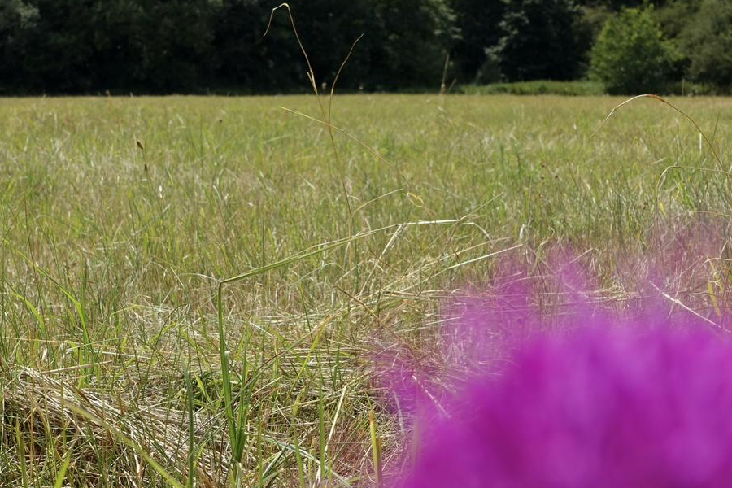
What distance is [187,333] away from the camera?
1.50m

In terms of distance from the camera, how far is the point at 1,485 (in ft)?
3.76

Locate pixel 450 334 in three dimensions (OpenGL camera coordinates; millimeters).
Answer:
(151, -163, -1489)

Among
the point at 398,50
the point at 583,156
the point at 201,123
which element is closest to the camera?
the point at 583,156

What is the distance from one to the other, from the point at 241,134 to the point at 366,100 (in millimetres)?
10696

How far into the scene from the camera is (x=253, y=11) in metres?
37.7

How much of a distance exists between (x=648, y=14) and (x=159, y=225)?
34.0 m

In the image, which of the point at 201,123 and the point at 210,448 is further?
the point at 201,123

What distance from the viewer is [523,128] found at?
6811 mm

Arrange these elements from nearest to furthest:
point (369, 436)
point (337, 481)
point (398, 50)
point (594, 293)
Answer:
point (337, 481) → point (369, 436) → point (594, 293) → point (398, 50)

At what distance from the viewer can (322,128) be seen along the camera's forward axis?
637cm

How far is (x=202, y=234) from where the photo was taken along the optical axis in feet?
7.60

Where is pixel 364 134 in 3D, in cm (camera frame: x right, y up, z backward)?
(-2, 84, -631)

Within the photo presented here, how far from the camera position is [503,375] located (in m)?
0.26

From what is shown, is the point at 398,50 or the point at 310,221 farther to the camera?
the point at 398,50

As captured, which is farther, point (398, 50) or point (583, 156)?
point (398, 50)

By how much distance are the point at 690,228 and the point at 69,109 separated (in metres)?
7.14

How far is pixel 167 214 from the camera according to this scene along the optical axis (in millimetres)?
2640

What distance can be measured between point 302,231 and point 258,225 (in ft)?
0.67

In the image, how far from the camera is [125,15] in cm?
3382

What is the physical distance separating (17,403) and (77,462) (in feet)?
0.61

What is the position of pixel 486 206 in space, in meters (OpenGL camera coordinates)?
(0.37, 0.12, -2.56)

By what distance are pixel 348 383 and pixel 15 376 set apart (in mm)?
552
